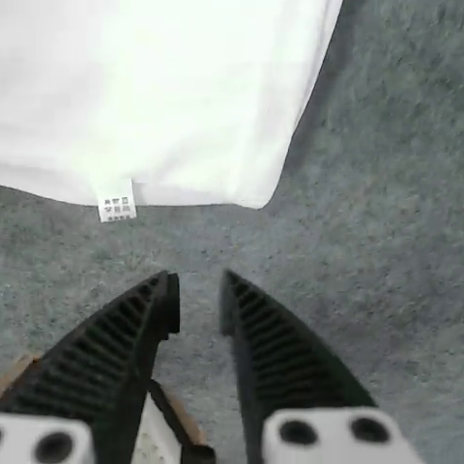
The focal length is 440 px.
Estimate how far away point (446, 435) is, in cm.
25.6
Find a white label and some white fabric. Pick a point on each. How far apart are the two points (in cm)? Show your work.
White label: at (117, 205), depth ≈ 19.8 cm
White fabric: at (50, 99), depth ≈ 17.8 cm
Offset in the image plane ≈ 4.8 cm
Depth offset = 19.8 - 17.8 = 2.0 cm
Straight-line distance = sqrt(offset in the image plane^2 + depth offset^2) = sqrt(4.8^2 + 2.0^2) = 5.2 cm
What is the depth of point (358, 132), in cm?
18.1
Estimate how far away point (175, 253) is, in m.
0.208
